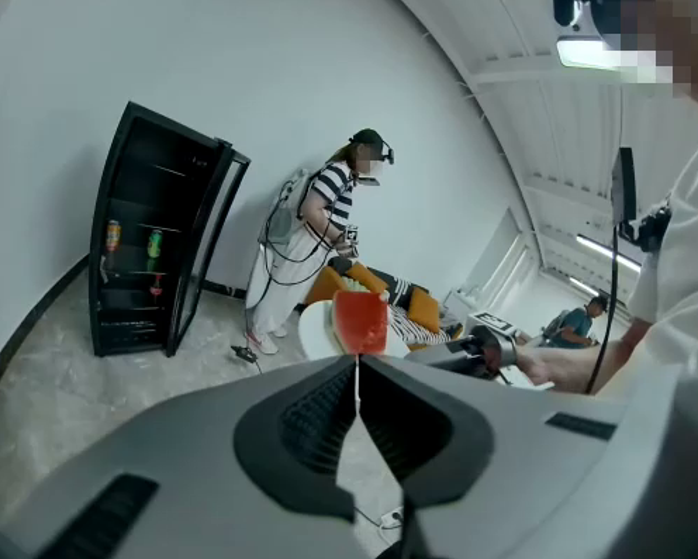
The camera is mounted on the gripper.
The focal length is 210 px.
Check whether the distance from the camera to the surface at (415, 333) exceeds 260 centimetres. no
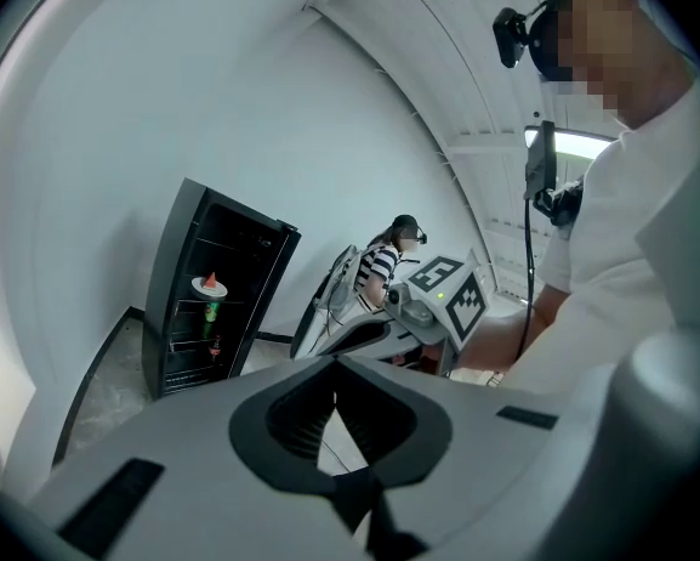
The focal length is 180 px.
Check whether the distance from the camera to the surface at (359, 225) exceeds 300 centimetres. no
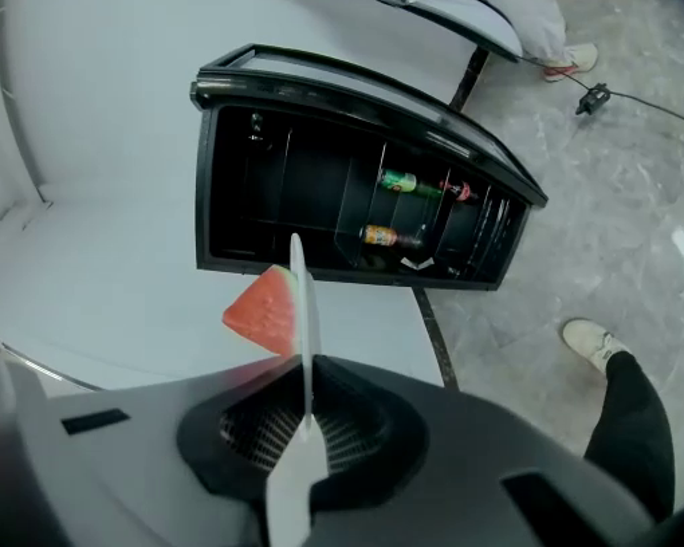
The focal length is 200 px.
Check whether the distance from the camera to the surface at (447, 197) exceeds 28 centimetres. yes
